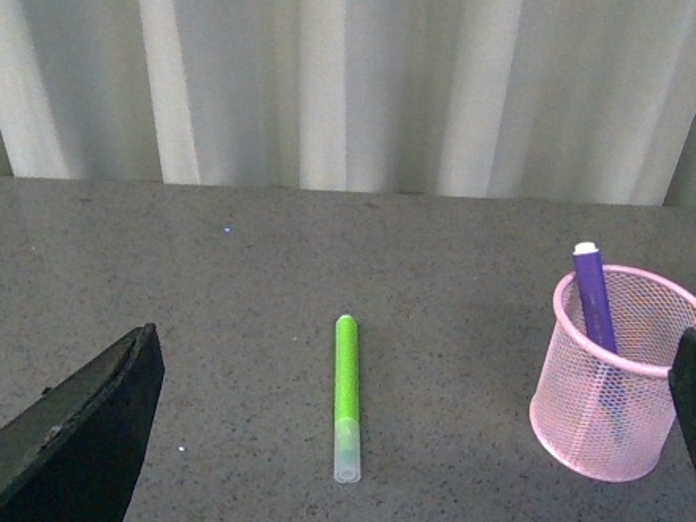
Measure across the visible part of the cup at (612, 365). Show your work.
True span ≈ 12.9 cm
Opposite edges: (565, 466), (656, 275)
Span in the image = √((656 − 565)² + (466 − 275)²) = 212 px
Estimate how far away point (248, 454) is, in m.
0.38
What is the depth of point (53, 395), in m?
0.08
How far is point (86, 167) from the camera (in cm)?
67.1
